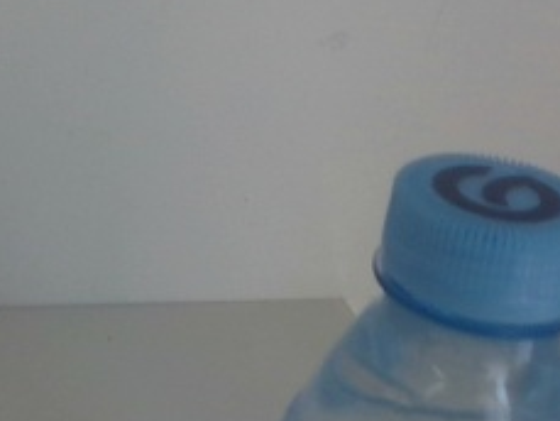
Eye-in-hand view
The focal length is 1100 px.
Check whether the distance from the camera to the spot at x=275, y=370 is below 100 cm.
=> yes
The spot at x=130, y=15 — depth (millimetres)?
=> 400 mm
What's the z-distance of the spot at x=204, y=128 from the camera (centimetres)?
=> 43.2 cm
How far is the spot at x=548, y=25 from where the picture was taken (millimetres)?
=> 459 mm
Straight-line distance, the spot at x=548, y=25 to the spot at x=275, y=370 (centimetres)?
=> 18.1 cm
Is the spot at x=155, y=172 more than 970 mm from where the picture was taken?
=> no
